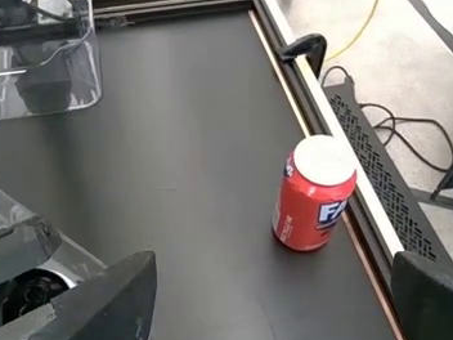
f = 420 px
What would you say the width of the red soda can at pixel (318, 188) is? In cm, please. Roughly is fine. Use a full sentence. Width-wise, the red soda can at pixel (318, 188) comes in at 6 cm.
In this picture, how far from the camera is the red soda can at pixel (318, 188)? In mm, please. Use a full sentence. The estimated depth of the red soda can at pixel (318, 188) from the camera is 355 mm.
